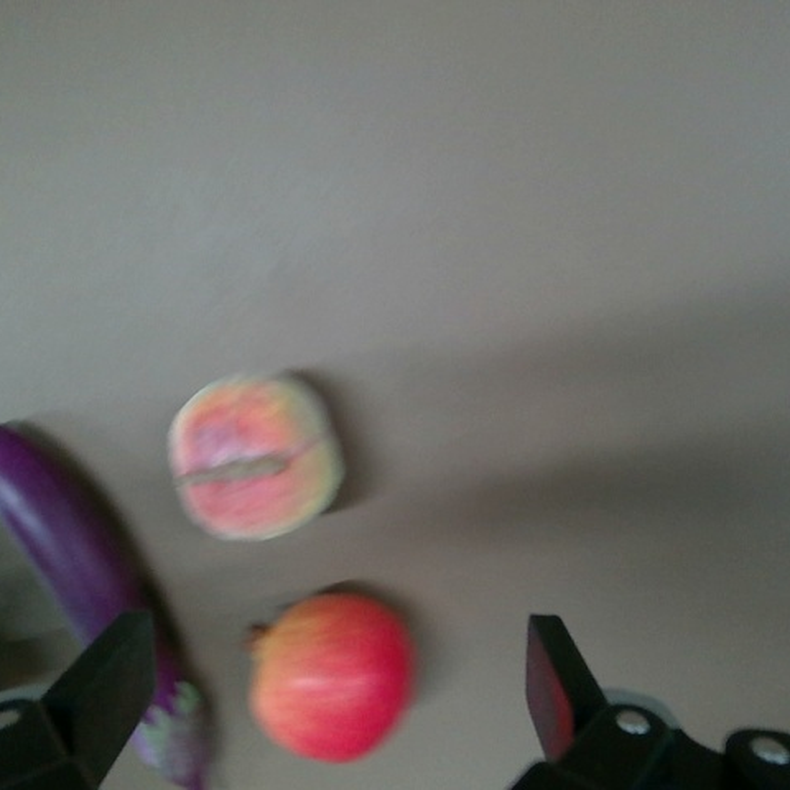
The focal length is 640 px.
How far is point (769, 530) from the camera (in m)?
0.308
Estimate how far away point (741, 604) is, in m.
0.316
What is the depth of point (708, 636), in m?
0.320
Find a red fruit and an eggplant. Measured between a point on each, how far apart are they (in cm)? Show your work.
Red fruit: pixel (334, 662), depth ≈ 28.5 cm
Eggplant: pixel (48, 509), depth ≈ 32.2 cm
Difference across the image ≈ 16.1 cm
Depth difference = 32.2 - 28.5 = 3.7 cm
Total distance = √(difference across the image² + depth difference²) = √(16.1² + 3.7²) = 16.5 cm
